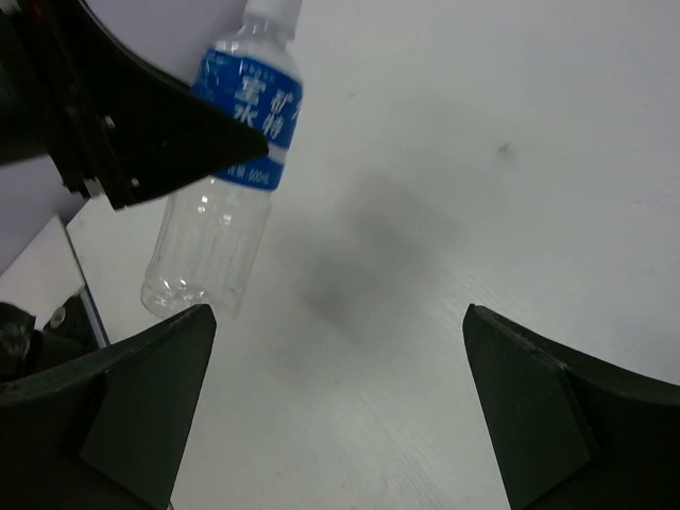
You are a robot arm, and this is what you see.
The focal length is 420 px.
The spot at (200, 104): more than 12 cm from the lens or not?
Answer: yes
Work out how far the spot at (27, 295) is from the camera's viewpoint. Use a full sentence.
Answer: The spot at (27, 295) sits 63.0 cm from the camera.
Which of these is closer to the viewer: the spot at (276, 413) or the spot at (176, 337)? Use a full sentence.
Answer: Comparing the spot at (276, 413) with the spot at (176, 337), the nearer to the camera is the spot at (176, 337).
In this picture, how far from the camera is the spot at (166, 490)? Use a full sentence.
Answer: The camera depth at the spot at (166, 490) is 11.1 cm.
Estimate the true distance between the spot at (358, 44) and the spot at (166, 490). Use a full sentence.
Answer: The distance of the spot at (358, 44) from the spot at (166, 490) is about 50.2 cm.
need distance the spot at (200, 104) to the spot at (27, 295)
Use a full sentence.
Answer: The real-world distance between the spot at (200, 104) and the spot at (27, 295) is approximately 60.3 cm.
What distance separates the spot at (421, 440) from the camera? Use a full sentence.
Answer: The estimated depth of the spot at (421, 440) from the camera is 30.4 cm.
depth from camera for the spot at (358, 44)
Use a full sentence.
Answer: Looking through the camera, the spot at (358, 44) is about 49.7 cm away.
